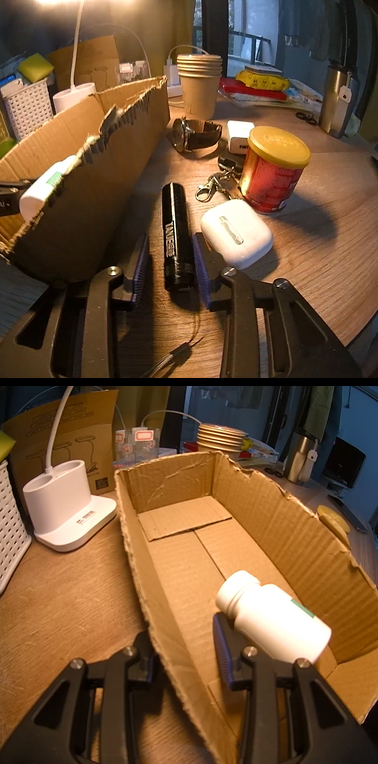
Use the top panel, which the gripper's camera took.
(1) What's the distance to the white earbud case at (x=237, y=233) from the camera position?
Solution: 11.5 centimeters from the camera.
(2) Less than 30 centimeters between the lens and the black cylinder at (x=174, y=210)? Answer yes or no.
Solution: Yes
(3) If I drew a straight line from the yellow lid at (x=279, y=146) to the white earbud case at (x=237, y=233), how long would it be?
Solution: The distance is about 7.3 centimeters.
